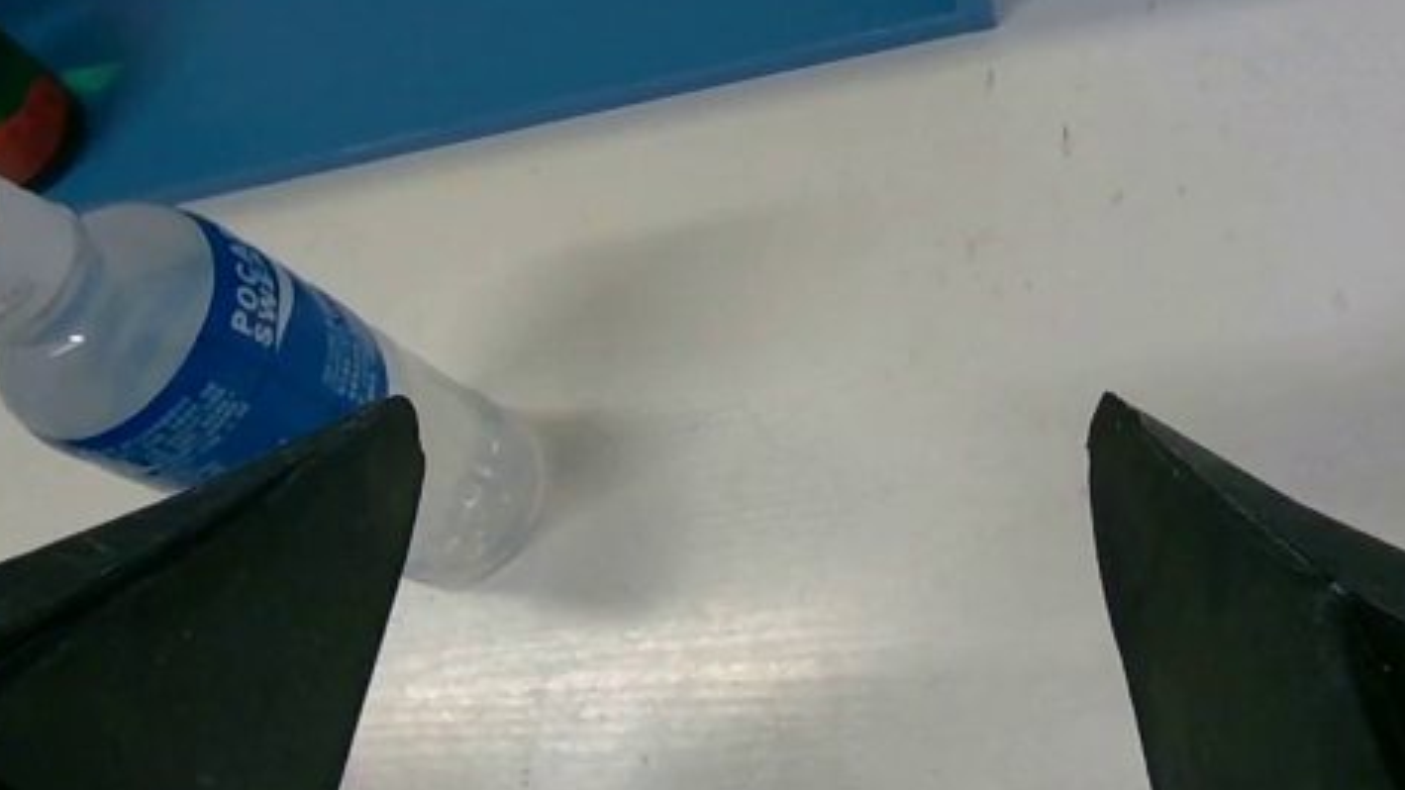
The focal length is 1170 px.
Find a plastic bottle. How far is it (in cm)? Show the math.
Pixel: (155, 345)
Edges: (159, 484), (252, 246)
Size in the image = √((252 − 159)² + (484 − 246)²) = 256 px
Actual size ≈ 5.8 cm
Distance from the camera = focal length × actual size / size in the image = 1170 × 5.8 / 256 = 26.5 cm
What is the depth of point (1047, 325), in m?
0.371
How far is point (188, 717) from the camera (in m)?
0.094
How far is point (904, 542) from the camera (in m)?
0.355
